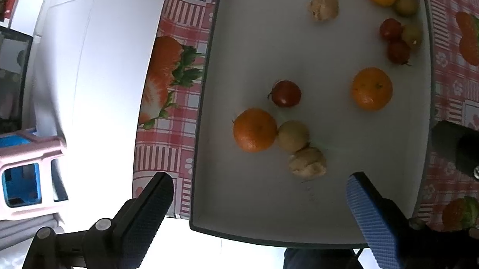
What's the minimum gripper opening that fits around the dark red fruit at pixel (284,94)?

2.5 centimeters

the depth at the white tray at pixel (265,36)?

21.6 centimeters

